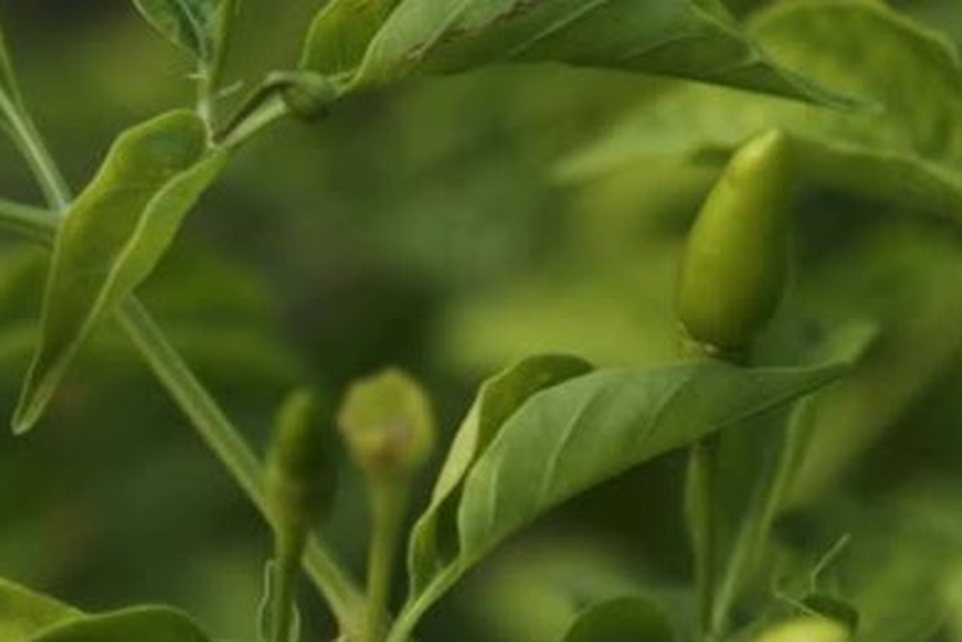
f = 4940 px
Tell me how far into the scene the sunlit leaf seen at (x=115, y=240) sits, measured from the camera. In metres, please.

0.435 metres.

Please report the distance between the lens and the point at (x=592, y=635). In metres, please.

0.449 metres.

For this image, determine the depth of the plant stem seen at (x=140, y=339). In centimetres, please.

45.8 centimetres.

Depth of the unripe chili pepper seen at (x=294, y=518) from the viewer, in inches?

16.5 inches.

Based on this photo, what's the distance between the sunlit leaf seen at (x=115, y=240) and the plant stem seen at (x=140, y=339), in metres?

0.024 metres.

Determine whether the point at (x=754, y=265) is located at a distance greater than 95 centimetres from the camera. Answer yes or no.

No.

